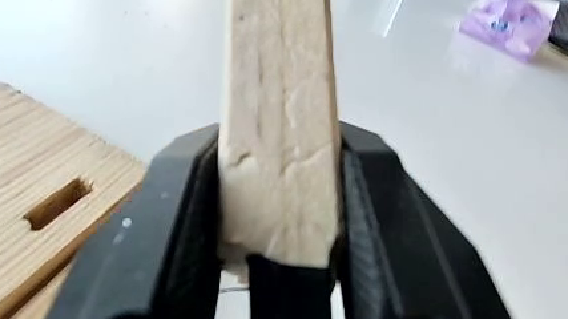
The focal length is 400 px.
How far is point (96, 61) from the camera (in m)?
0.357
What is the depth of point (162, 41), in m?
0.412
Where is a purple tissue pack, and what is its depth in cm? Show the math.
Pixel: (512, 24)
Edge pixels: (475, 1), (548, 36)
Span in pixels = √((548 − 475)² + (36 − 1)²) = 81 px
Physical span ≈ 12.2 cm
Depth = focal length × physical span ÷ span in pixels = 400 × 12.2 ÷ 81 = 60.2 cm
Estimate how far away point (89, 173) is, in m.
0.230
